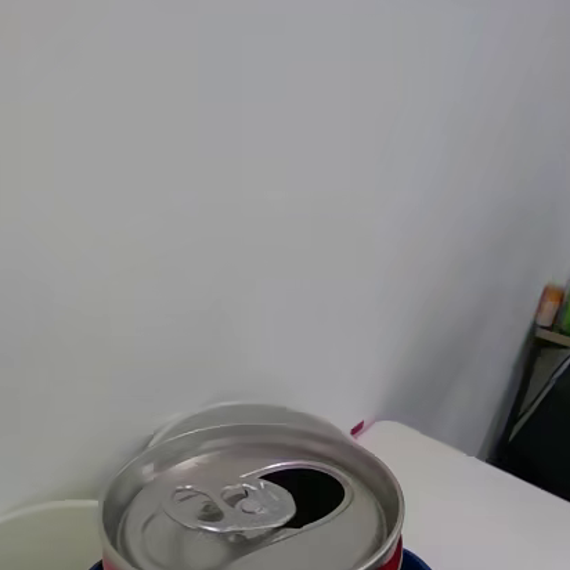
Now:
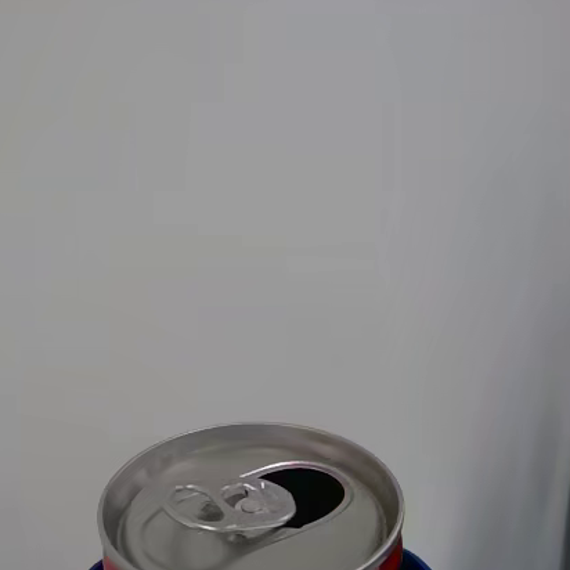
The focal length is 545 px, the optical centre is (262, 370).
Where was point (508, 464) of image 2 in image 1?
[455, 319]
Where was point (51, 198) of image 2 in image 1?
[224, 153]
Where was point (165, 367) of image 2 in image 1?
[255, 231]
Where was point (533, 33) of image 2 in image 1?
out of view
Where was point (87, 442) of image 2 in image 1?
[222, 262]
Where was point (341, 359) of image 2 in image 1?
[342, 233]
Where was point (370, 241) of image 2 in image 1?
[372, 161]
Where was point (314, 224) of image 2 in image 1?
[339, 154]
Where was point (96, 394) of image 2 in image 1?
[228, 241]
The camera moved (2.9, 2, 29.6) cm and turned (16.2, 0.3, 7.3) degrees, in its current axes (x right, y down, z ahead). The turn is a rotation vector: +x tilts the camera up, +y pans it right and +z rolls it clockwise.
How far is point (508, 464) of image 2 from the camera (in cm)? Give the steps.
Same point in image 1: (455, 319)
Lens distortion: small
Without the rotation = (455, 319) rotated by (-16.2, -0.3, -7.3) degrees = (455, 450)
Parallax in x = 455 - 508 = -53 px
Pixels from centre = 455 - 262 = 193 px
Depth = (focal length * move right - pixels from centre * move ahead) / parallax = (545 * 2.9 - 193 * 29.6) / (-53) = (1580.5 - 5712.8) / (-53) = -4132.3 / (-53) = 78.0 cm
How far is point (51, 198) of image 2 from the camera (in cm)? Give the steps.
Same point in image 1: (224, 153)
Lens distortion: small
Without the rotation = (224, 153) rotated by (-16.2, -0.3, -7.3) degrees = (208, 323)
Parallax in x = 208 - 51 = 157 px
Pixels from centre = 208 - 262 = -54 px
Depth = (focal length * move right - pixels from centre * move ahead) / parallax = (545 * 2.9 - (-54) * 29.6) / 157 = (1580.5 - (-1598.4)) / 157 = 3178.9 / 157 = 20.2 cm
